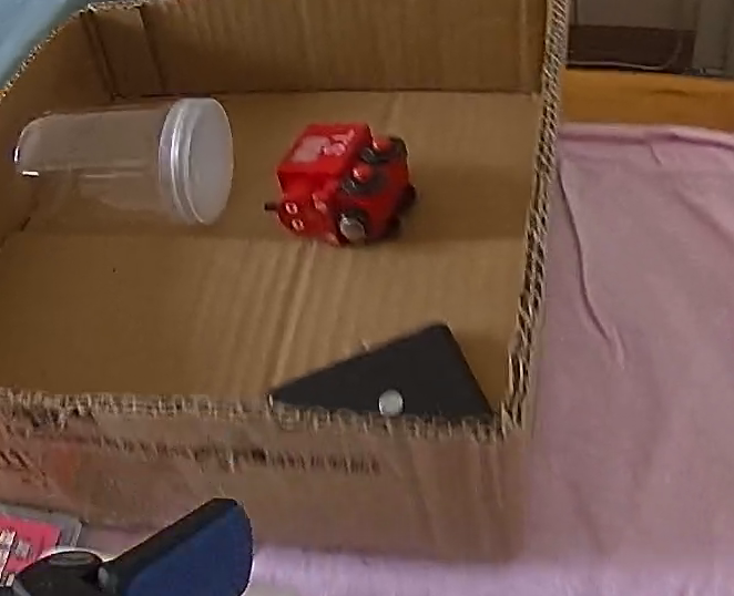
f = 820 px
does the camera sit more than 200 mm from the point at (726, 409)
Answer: Yes
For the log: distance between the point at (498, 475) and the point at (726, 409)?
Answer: 117 mm
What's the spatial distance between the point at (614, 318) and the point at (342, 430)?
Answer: 151 mm
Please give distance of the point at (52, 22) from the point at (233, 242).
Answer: 574 mm
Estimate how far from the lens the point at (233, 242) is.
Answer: 339 mm
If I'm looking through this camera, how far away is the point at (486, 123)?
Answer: 378 mm
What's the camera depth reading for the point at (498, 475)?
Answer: 202 mm
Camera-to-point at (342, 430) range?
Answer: 198 mm
